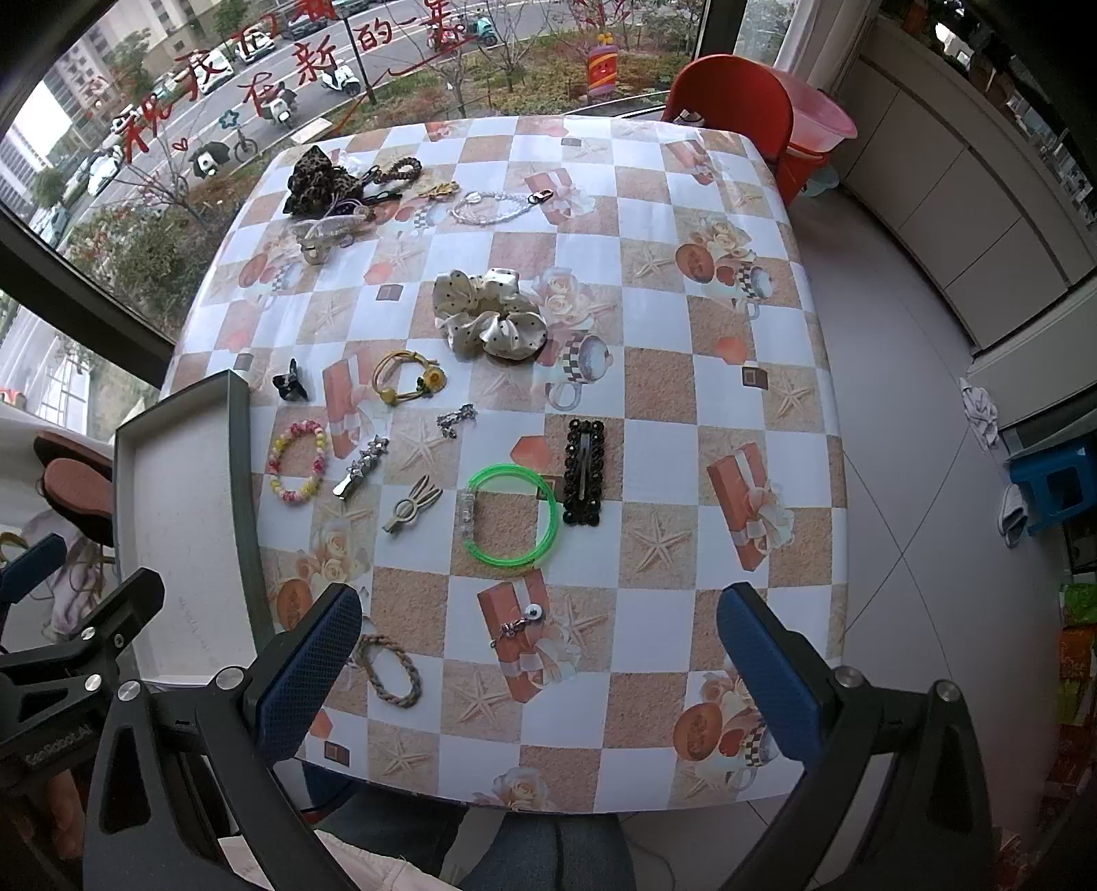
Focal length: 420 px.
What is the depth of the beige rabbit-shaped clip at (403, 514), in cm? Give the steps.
Actual size ≈ 5.0 cm
Endpoints: (387, 532), (431, 486)
Apparent size = √((431 − 387)² + (532 − 486)²) = 64 px
Distance = focal length × actual size ÷ apparent size = 420 × 5.0 ÷ 64 = 32.8 cm
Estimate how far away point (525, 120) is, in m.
0.436
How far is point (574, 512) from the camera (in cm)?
31.6
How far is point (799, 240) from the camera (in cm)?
102.2
